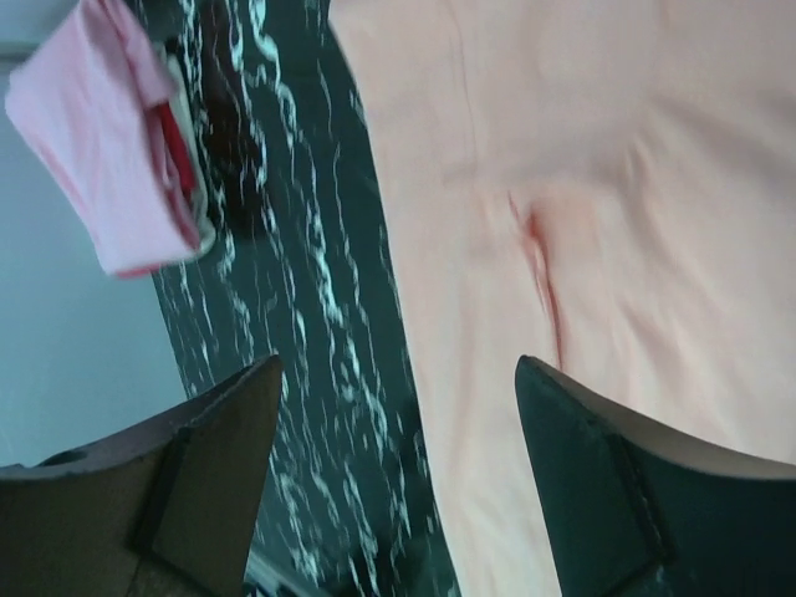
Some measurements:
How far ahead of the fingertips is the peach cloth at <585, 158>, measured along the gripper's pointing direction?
Depth-wise, along the approach, the peach cloth at <585, 158> lies in front of the fingers by 12.7 cm.

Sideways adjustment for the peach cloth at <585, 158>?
To line the gripper up with the peach cloth at <585, 158>, it needs to move 9.2 cm to the right.

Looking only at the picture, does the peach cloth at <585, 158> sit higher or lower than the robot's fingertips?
The peach cloth at <585, 158> is higher in the picture.

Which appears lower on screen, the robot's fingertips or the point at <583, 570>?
The point at <583, 570> is lower in the picture.

